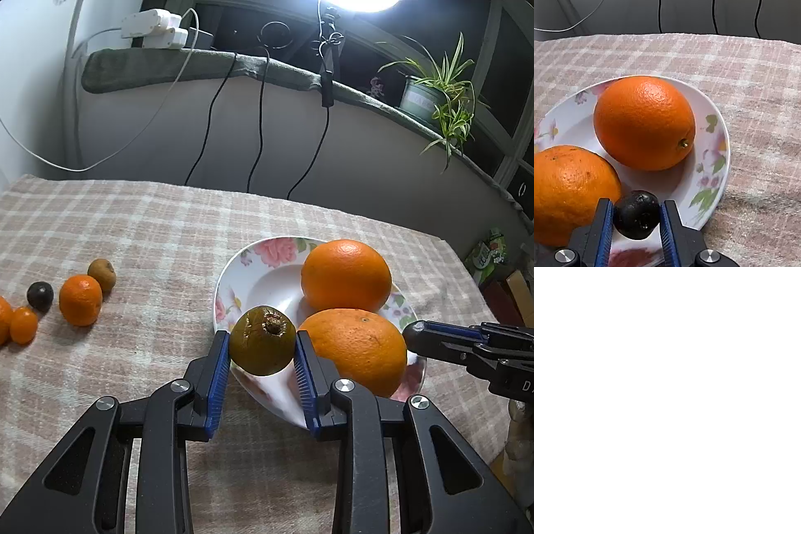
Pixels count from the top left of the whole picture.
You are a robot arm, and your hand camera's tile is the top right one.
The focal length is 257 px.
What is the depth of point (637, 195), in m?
0.122
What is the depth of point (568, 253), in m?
0.077
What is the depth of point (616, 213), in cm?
12.0
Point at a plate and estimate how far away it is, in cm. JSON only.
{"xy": [716, 146], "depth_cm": 16.1}
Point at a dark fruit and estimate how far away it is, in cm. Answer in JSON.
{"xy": [637, 215], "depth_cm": 11.7}
